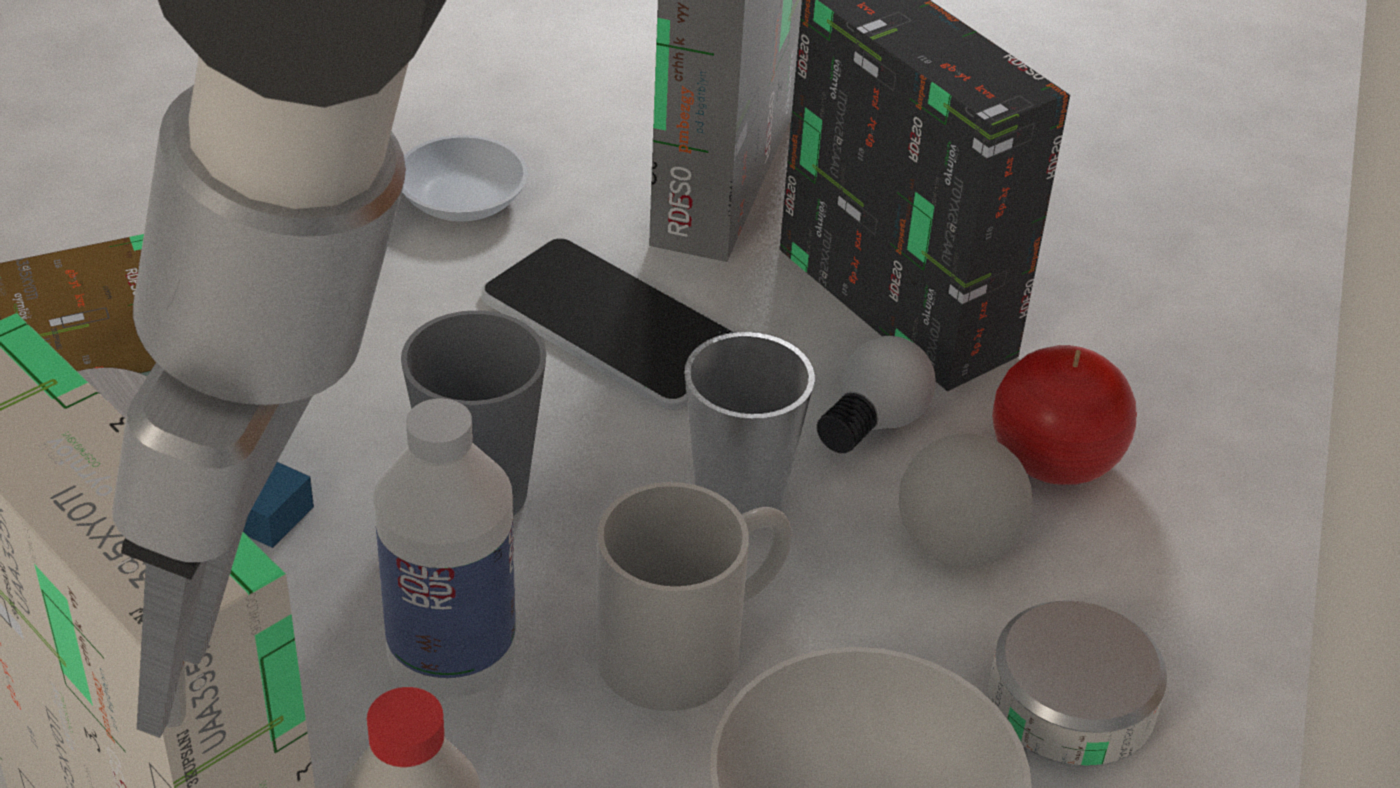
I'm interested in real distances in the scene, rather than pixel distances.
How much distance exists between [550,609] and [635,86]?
0.498m

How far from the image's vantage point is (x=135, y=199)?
1.304 m

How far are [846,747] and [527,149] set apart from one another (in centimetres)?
54.1

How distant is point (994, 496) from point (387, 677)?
32.4 centimetres

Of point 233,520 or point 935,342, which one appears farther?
point 935,342

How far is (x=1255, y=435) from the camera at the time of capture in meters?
1.182

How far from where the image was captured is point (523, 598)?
41.78 inches

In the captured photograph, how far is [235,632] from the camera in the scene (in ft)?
2.317

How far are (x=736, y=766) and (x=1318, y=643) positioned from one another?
45.2cm

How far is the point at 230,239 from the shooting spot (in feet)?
1.579

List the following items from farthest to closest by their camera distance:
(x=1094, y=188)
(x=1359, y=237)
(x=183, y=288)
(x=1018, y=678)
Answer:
1. (x=1094, y=188)
2. (x=1018, y=678)
3. (x=183, y=288)
4. (x=1359, y=237)

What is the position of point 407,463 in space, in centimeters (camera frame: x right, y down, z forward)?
(-13.6, 3.2, 93.8)

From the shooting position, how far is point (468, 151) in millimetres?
1335

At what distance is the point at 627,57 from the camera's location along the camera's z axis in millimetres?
1456

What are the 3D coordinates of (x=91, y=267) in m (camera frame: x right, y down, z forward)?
(-0.372, -0.077, 1.235)

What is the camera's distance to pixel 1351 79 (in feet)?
4.847

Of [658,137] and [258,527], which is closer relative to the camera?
[258,527]
